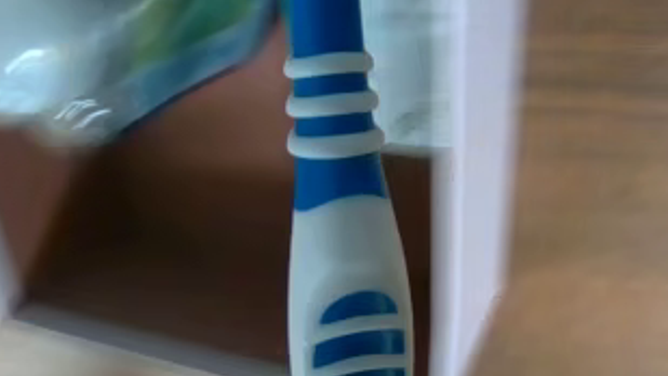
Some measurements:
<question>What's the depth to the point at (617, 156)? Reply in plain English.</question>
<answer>Close to 252 mm.</answer>
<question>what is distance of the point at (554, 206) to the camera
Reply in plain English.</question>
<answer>Roughly 269 mm.</answer>
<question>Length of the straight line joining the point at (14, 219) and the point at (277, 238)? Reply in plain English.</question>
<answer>Roughly 113 mm.</answer>
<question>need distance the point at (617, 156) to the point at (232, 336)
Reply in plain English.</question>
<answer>About 158 mm, straight-line.</answer>
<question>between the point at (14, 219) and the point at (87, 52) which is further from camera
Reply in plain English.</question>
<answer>The farther one is the point at (14, 219).</answer>
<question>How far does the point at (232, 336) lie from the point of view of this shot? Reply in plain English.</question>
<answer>Looks like 270 mm.</answer>
